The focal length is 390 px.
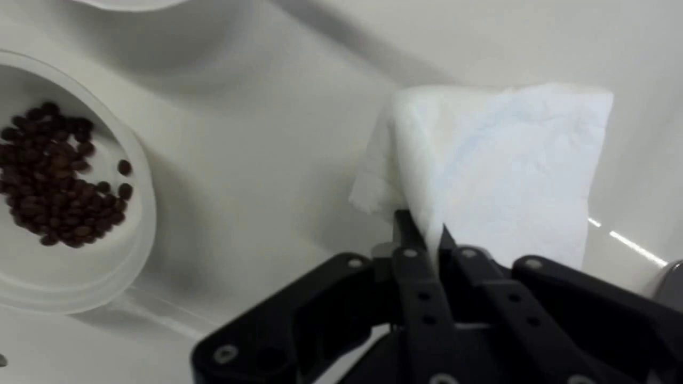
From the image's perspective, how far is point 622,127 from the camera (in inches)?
10.10

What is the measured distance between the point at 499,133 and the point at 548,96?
2.3 centimetres

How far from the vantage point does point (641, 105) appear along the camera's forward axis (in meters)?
0.25

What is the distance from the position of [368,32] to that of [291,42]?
0.158ft

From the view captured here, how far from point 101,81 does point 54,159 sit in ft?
0.21

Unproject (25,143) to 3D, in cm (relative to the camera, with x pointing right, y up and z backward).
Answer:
(-21.0, 3.3, -25.9)

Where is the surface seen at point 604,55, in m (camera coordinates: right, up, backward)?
(0.162, 0.086, -0.243)

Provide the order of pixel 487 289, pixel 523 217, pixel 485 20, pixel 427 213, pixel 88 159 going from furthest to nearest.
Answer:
pixel 88 159, pixel 485 20, pixel 523 217, pixel 427 213, pixel 487 289

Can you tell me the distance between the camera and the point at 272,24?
0.24 metres

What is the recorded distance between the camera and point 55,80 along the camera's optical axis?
200 mm

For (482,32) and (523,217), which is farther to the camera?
(482,32)

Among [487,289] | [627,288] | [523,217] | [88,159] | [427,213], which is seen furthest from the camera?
[627,288]

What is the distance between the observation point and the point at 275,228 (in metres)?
0.28

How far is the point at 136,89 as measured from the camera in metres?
0.25

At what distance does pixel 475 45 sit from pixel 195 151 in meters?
0.19

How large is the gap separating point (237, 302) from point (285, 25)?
0.20 meters

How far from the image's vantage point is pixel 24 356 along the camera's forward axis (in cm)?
32.0

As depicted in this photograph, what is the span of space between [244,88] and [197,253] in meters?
0.13

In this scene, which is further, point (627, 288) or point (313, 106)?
point (627, 288)

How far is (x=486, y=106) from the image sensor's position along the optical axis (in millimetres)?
155

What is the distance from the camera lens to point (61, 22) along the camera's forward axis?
241 millimetres

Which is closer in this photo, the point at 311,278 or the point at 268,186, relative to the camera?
the point at 311,278

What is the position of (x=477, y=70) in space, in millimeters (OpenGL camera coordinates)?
(84, 78, -247)
